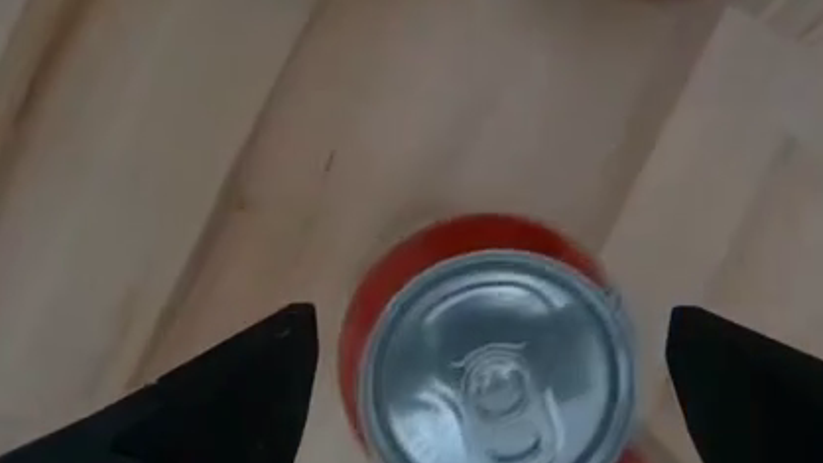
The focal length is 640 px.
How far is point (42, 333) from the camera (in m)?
0.236
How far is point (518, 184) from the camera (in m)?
0.247
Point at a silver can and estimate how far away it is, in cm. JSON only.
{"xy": [499, 385], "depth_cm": 12.6}
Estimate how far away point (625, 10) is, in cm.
24.7
